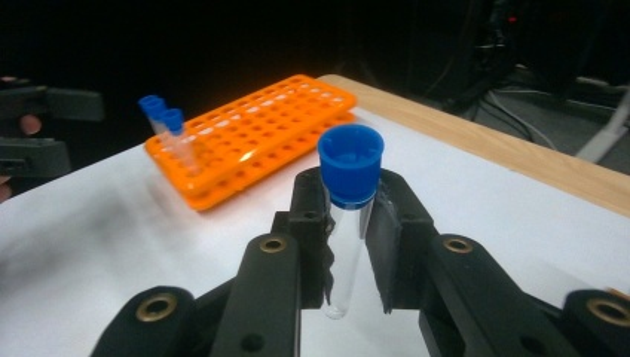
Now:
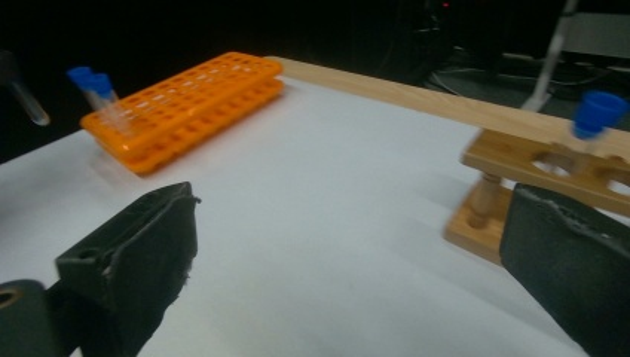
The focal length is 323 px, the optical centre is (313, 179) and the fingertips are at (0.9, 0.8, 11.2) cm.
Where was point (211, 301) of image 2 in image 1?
out of view
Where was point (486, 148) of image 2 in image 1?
out of view
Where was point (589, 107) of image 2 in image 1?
out of view
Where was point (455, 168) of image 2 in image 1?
[562, 257]
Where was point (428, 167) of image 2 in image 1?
[529, 250]
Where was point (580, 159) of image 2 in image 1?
out of view
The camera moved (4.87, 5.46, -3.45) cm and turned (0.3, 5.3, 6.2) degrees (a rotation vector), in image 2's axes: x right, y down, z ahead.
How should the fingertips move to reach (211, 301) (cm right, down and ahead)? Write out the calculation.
In image 1: out of view, so can't triangulate
Estimated depth ≈ 23.9 cm
Right of the camera = (x − centre x) × depth ÷ focal length = (211 − 313) × 23.9 ÷ 323 = -7.5 cm
Down from the camera = (y − centre y) × depth ÷ focal length = (301 − 179) × 23.9 ÷ 323 = 9.0 cm
From the fingertips = (right, down, depth) − fingertips = (-7.5, 9.0, 23.9) − (0.9, 0.8, 11.2) = (-8.4, 8.2, 12.7) cm
Between the fingers? no
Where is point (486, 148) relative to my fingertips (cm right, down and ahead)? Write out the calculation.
In image 1: out of view, so can't triangulate
Estimated depth ≈ 19.9 cm
Right of the camera = (x − centre x) × depth ÷ focal length = (486 − 313) × 19.9 ÷ 323 = 10.7 cm
Down from the camera = (y − centre y) × depth ÷ focal length = (148 − 179) × 19.9 ÷ 323 = -1.9 cm
From the fingertips = (right, down, depth) − fingertips = (10.7, -1.9, 19.9) − (0.9, 0.8, 11.2) = (9.8, -2.7, 8.7) cm
Between the fingers? no
